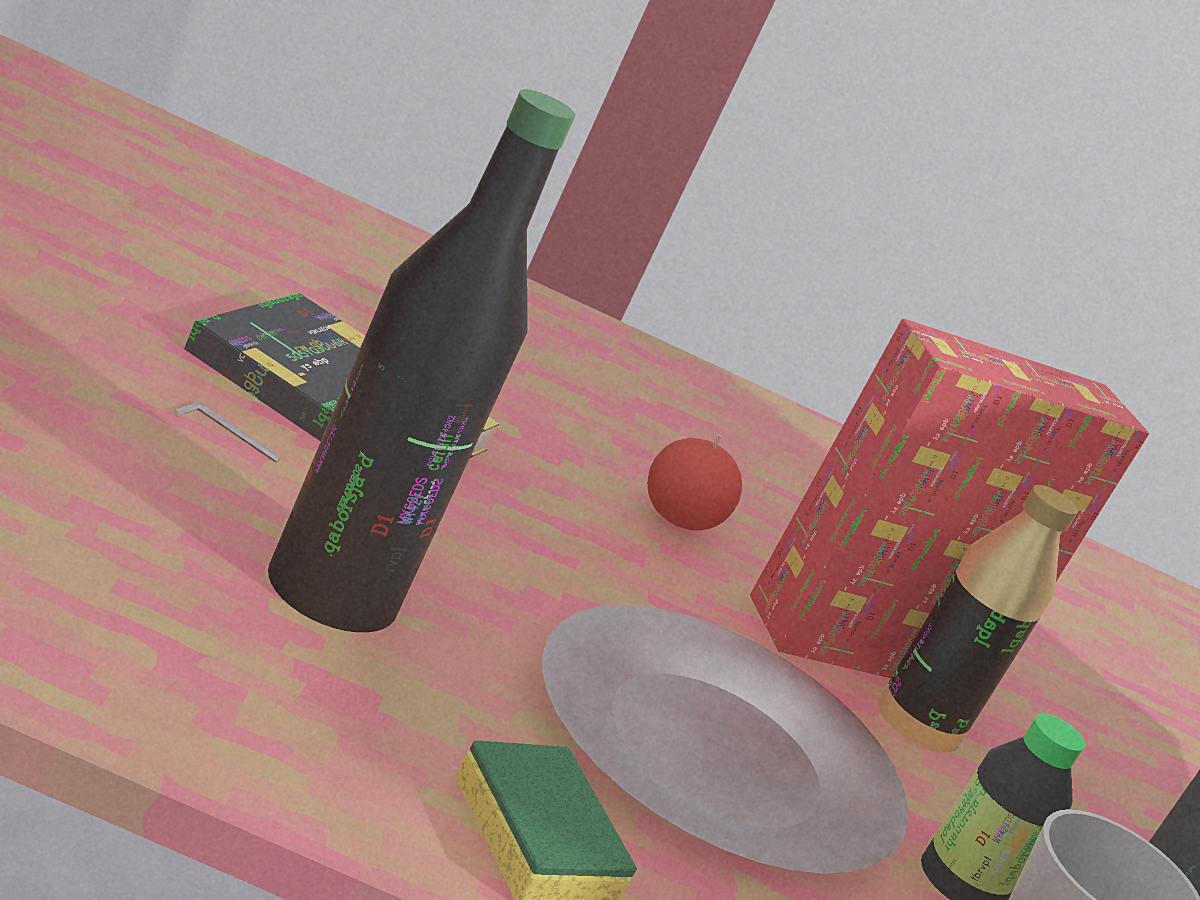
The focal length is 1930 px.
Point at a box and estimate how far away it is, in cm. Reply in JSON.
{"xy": [933, 490], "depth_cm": 118.6}
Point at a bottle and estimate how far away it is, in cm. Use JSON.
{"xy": [978, 625], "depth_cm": 116.2}
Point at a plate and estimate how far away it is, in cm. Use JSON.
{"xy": [725, 739], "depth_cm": 109.9}
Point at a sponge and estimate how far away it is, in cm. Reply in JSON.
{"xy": [544, 822], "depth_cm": 91.9}
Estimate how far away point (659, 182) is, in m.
2.33
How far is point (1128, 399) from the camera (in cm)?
349.4
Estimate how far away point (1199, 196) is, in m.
3.34
